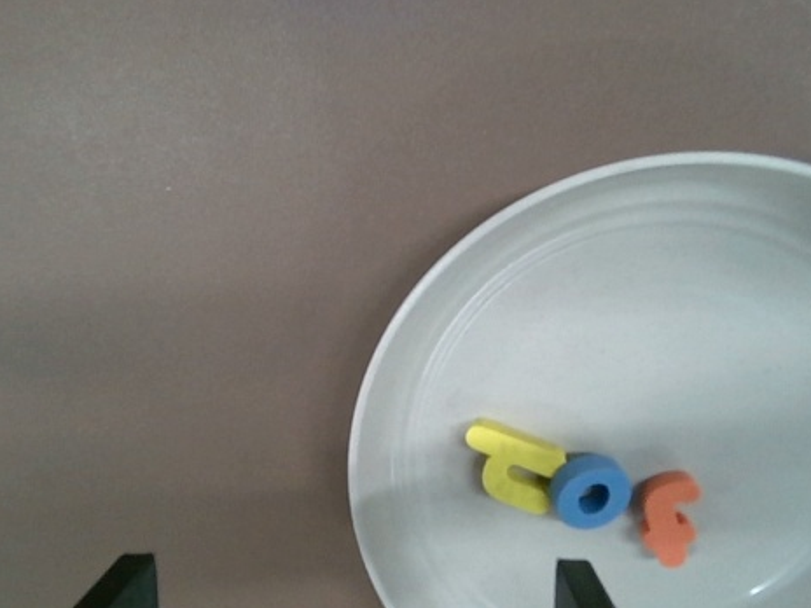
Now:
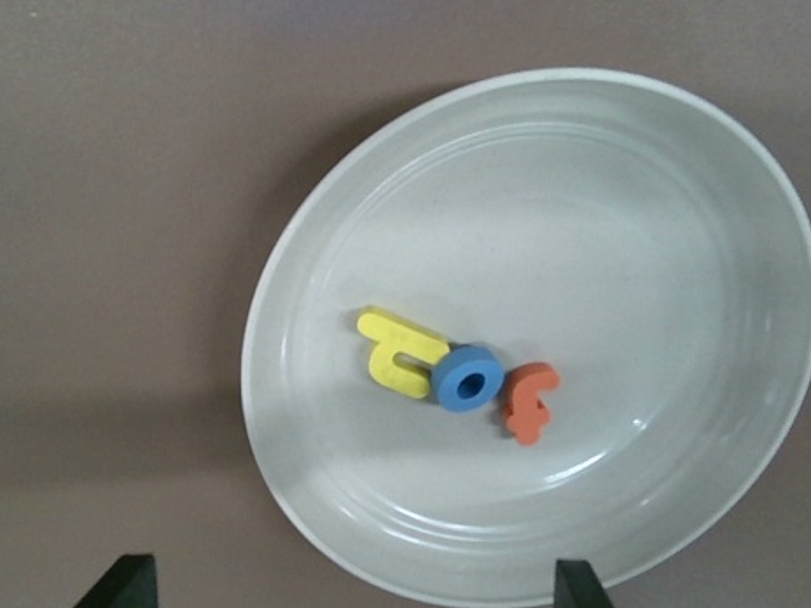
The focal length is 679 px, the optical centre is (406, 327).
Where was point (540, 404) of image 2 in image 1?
[682, 519]
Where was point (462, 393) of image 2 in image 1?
[585, 507]
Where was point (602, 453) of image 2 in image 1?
[774, 577]
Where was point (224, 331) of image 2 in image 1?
[342, 449]
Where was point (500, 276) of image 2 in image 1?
[616, 379]
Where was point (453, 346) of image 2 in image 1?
[570, 456]
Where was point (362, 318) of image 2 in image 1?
[470, 431]
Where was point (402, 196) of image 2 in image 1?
[497, 306]
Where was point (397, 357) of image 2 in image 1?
[511, 470]
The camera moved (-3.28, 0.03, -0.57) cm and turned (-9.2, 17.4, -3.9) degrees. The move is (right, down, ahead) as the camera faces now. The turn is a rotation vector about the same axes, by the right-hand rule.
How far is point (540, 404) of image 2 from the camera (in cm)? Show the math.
In image 1: (682, 519)
Lens distortion: small
Without the rotation = (682, 519) rotated by (9.2, -17.4, 3.9) degrees = (448, 406)
Disparity in x = 448 - 540 = -92 px
Pixels from centre = 448 - 406 = 42 px
Depth = (focal length · move right - pixels from centre · move ahead) / disparity = (679 · (-3.28) - 42 · (-0.57)) / (-92) = (-2227.12 - (-23.94)) / (-92) = -2203.18 / (-92) = 23.9 cm
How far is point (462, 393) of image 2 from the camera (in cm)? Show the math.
In image 1: (585, 507)
Lens distortion: small
Without the rotation = (585, 507) rotated by (9.2, -17.4, 3.9) degrees = (364, 394)
Disparity in x = 364 - 462 = -98 px
Pixels from centre = 364 - 406 = -42 px
Depth = (focal length · move right - pixels from centre · move ahead) / disparity = (679 · (-3.28) - (-42) · (-0.57)) / (-98) = (-2227.12 - 23.94) / (-98) = -2251.06 / (-98) = 23.0 cm
